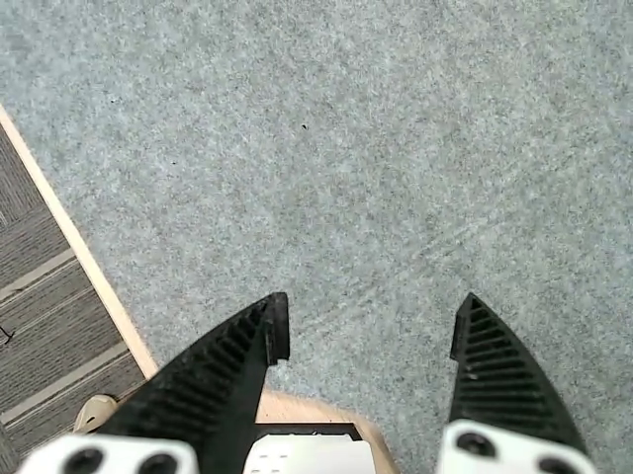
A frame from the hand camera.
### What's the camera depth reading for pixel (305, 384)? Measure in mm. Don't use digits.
Two hundred sixty-nine millimetres.

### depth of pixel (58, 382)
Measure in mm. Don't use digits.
One thousand one hundred six millimetres.

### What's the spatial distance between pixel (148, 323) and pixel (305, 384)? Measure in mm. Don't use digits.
One hundred six millimetres.

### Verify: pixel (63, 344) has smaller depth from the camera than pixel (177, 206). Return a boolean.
False

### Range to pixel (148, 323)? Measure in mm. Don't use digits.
Two hundred eighty-seven millimetres.

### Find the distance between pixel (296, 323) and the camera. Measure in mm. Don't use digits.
Two hundred seventy-two millimetres.

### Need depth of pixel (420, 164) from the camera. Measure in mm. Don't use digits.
Two hundred sixty-seven millimetres.

